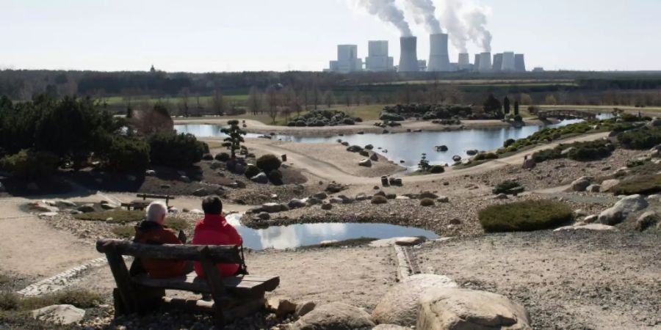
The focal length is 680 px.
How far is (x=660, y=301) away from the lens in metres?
9.68

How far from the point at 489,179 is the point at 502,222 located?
15122 millimetres

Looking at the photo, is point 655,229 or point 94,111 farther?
point 94,111

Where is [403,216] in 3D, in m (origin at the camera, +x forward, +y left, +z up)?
(24.53, -2.62, -1.86)

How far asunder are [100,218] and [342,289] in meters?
13.4

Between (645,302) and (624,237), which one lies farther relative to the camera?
(624,237)

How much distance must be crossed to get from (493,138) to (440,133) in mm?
8376

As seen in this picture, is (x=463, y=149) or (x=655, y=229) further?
(x=463, y=149)

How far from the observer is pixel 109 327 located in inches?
352

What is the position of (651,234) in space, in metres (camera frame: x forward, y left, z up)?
(14.69, -6.89, -1.49)

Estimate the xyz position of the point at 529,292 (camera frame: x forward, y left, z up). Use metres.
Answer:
(10.40, -3.02, -1.94)

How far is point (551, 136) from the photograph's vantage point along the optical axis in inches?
1770

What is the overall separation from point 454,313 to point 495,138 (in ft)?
195

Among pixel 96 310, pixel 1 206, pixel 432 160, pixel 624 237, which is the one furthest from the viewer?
pixel 432 160

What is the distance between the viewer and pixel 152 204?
29.1 ft

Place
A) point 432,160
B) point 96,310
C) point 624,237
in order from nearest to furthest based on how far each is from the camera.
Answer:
point 96,310
point 624,237
point 432,160

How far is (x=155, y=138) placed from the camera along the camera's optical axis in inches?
1419

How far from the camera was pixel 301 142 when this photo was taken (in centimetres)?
5959

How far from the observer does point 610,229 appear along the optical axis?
15812mm

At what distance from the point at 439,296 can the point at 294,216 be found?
18.6 m

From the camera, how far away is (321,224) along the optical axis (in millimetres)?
25109

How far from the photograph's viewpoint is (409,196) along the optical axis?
29781mm

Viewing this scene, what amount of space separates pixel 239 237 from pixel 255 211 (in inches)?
736
